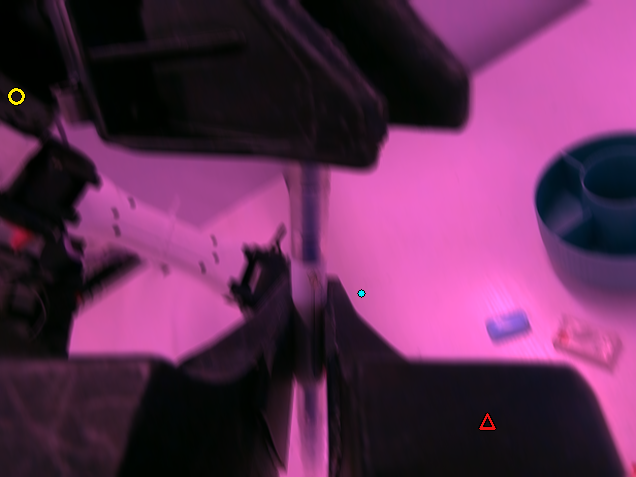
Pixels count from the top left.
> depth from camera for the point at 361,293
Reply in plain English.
As far as I can tell, the point at 361,293 is 0.581 metres from the camera.
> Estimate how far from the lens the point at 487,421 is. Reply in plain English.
As far as I can tell, the point at 487,421 is 0.031 metres from the camera.
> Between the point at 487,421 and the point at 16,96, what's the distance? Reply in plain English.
Taking depth into account, the point at 487,421 and the point at 16,96 are 0.266 metres apart.
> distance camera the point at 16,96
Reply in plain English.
The estimated depth of the point at 16,96 from the camera is 0.214 metres.
